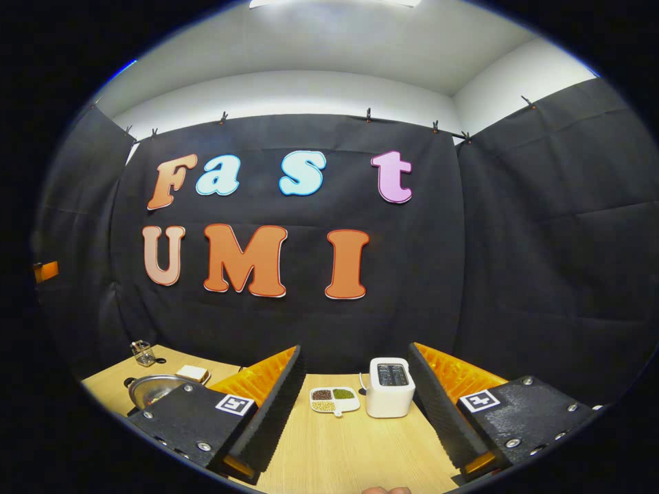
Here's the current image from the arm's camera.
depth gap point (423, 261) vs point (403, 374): 38.7 cm
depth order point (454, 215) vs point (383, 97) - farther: point (383, 97)
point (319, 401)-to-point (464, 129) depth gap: 71.1 cm
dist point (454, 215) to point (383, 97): 110.3 cm
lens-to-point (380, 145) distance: 93.8 cm
